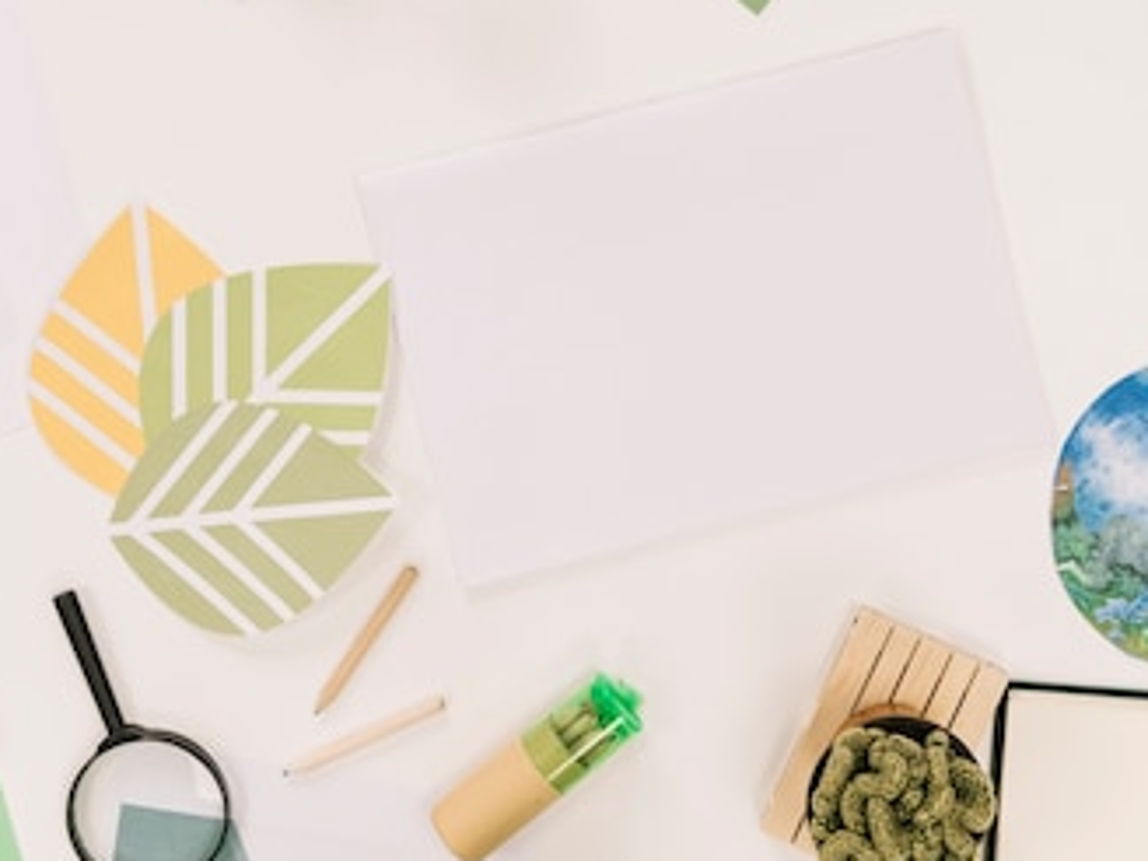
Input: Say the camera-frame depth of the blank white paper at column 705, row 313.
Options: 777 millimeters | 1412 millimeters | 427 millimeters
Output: 1412 millimeters
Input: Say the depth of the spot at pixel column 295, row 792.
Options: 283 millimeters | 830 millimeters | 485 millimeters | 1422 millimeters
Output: 1422 millimeters
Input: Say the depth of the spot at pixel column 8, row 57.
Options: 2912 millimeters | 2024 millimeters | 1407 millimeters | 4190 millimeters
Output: 1407 millimeters
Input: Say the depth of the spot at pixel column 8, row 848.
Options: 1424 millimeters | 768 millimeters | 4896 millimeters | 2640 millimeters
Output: 1424 millimeters
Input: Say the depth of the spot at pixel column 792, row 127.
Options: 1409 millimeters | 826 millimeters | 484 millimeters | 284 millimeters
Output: 1409 millimeters
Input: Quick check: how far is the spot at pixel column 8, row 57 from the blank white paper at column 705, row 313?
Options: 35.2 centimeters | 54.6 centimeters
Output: 35.2 centimeters
